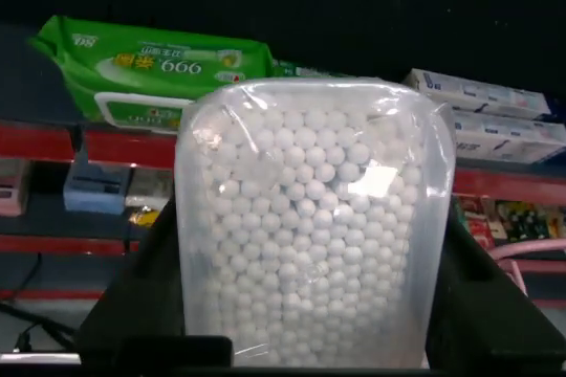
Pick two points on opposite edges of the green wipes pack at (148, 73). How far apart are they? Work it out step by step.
Actual size ≈ 9.4 cm
Edge pixels: (142, 127), (154, 30)
Size in pixels = √((154 - 142)² + (127 - 30)²) = 98 px
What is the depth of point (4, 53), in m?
0.394
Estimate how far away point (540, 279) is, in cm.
125.4
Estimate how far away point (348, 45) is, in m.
0.580
